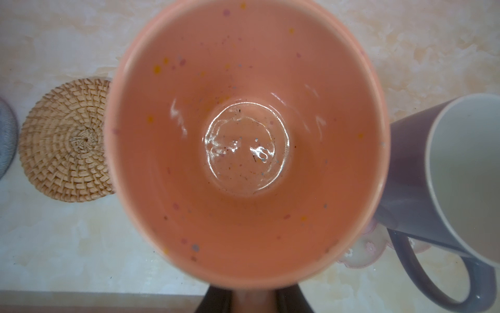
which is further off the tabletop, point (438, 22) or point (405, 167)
It's point (405, 167).
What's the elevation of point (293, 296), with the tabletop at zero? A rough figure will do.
Its height is 0.11 meters.
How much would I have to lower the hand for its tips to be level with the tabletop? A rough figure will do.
I'd estimate 0.07 meters.
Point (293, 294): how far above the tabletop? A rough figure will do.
It's 0.11 meters up.
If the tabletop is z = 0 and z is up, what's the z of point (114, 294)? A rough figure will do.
It's 0.00 meters up.
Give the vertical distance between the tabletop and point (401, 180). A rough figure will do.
Its height is 0.08 meters.
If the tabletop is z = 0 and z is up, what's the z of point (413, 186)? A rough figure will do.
It's 0.08 meters up.
